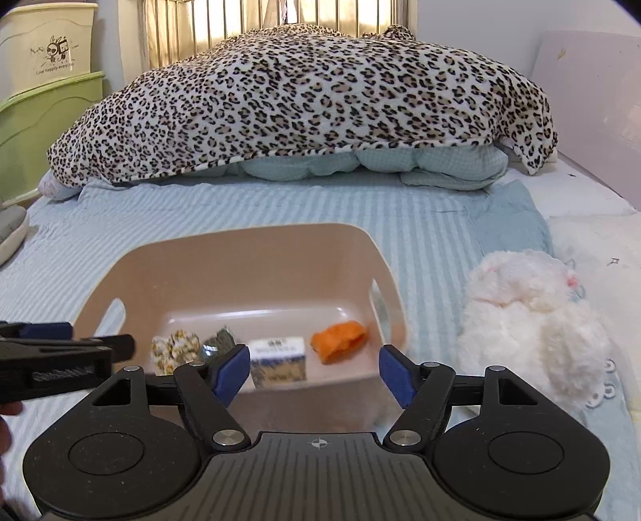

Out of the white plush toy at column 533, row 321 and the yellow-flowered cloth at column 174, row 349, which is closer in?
the white plush toy
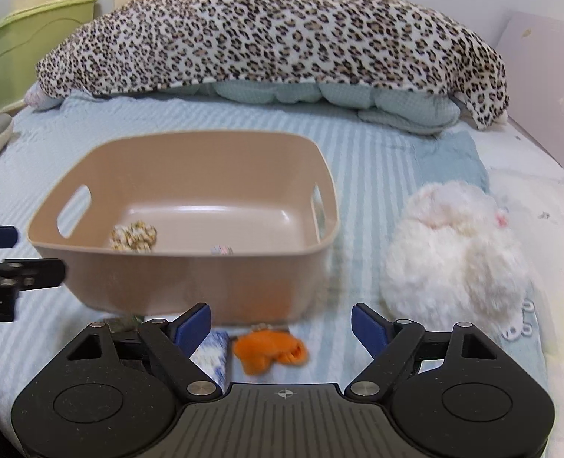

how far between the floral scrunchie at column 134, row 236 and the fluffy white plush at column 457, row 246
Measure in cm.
roughly 37.6 centimetres
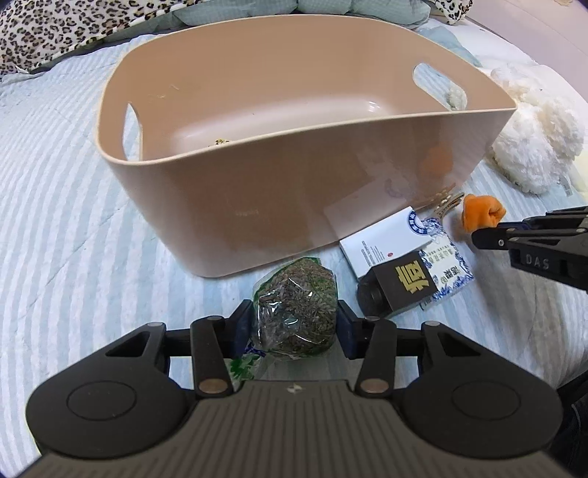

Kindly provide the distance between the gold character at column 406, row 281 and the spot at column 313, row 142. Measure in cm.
roughly 11.0 centimetres
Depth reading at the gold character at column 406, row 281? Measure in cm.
roughly 16.2 centimetres
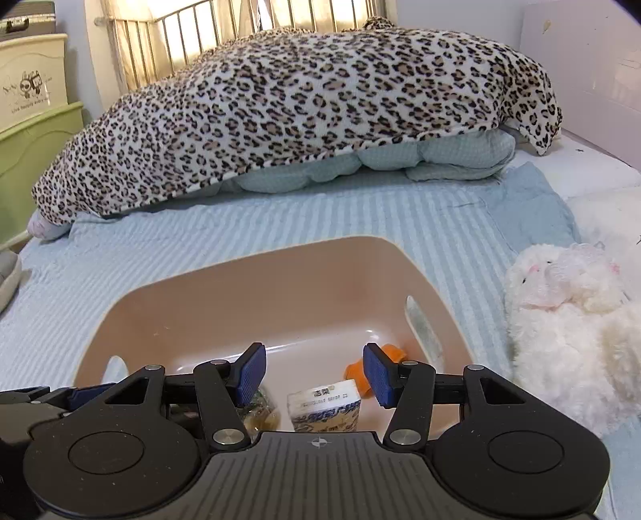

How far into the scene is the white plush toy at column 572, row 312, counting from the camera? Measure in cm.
roughly 19.9 centimetres
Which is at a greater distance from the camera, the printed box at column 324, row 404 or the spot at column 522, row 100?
the spot at column 522, row 100
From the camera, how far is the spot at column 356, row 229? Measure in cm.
roughly 50.9 centimetres
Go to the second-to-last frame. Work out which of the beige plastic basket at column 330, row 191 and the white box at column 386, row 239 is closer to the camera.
the beige plastic basket
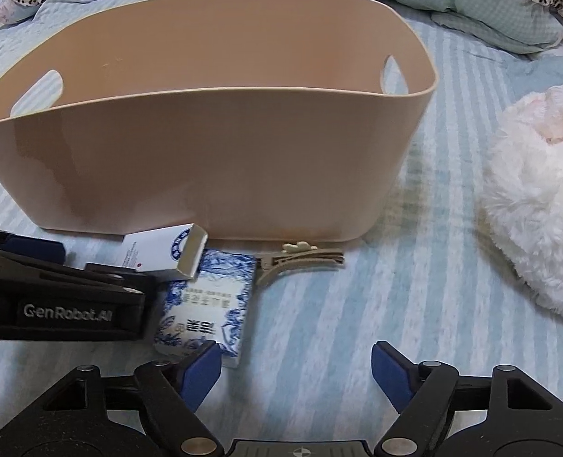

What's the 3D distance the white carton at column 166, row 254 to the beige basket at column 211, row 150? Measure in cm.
roughly 6.7 centimetres
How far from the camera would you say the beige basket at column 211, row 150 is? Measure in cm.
roughly 14.8 centimetres
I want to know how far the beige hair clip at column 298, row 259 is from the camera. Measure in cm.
roughly 20.9 centimetres
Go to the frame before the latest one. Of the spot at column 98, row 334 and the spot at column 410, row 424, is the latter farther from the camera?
no
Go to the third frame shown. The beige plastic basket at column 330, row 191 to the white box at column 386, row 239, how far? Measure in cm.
roughly 7.0 centimetres
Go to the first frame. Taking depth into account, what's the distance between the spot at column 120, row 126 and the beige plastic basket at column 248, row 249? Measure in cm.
roughly 72.1 centimetres
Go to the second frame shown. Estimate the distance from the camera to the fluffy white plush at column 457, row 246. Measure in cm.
roughly 24.4 centimetres
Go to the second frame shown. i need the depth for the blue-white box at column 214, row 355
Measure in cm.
roughly 22.1 centimetres
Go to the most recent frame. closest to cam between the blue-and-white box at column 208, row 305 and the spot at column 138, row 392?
the spot at column 138, row 392
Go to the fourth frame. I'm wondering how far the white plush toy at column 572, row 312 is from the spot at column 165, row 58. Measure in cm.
roughly 228.3 centimetres
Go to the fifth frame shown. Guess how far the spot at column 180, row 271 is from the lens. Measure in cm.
roughly 17.6 centimetres
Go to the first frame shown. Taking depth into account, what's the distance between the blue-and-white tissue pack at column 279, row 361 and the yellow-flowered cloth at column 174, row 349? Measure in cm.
roughly 16.4 centimetres
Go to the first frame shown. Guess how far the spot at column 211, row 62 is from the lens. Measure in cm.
roughly 62.1 centimetres
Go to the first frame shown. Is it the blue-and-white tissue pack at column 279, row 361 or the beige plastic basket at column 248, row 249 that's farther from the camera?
the beige plastic basket
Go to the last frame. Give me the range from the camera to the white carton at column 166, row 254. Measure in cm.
roughly 18.0 centimetres
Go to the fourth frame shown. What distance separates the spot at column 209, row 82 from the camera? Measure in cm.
roughly 52.7 centimetres
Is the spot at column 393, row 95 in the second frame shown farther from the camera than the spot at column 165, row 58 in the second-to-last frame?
no
